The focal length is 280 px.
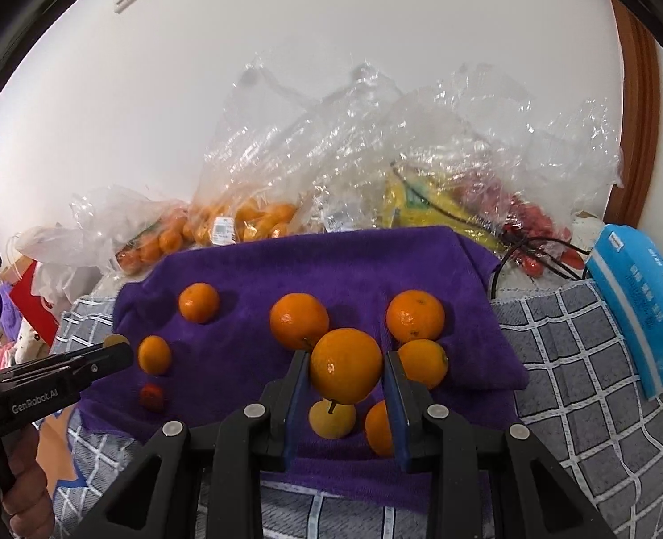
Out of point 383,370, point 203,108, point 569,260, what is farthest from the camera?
point 203,108

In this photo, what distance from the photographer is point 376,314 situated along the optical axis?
218 mm

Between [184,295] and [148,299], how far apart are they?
5.6 cm

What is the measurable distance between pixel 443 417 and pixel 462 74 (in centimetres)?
21.9

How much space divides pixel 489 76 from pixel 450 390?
0.762 ft

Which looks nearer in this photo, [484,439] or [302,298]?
[484,439]

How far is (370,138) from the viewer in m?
0.273

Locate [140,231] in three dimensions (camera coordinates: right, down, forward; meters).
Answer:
(-0.270, -0.059, 0.320)

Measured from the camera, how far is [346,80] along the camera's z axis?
288 mm

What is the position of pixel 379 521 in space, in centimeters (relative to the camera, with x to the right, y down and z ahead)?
(2.4, 13.6, 10.1)

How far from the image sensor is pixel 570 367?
14.1cm

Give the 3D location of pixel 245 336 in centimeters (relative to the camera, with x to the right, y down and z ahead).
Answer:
(-7.5, 5.7, 22.6)

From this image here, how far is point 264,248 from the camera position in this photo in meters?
0.279

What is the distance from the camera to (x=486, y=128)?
188mm

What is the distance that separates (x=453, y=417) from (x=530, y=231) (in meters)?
0.247

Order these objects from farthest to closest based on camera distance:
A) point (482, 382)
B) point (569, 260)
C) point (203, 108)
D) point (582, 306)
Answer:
point (203, 108), point (569, 260), point (582, 306), point (482, 382)

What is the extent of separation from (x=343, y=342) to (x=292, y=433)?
46 mm

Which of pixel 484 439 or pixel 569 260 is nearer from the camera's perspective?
pixel 484 439

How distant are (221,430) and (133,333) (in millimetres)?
235

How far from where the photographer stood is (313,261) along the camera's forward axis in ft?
0.895

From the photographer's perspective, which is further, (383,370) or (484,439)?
(383,370)

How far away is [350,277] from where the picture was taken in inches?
10.14

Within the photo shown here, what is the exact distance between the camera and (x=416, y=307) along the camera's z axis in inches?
7.07
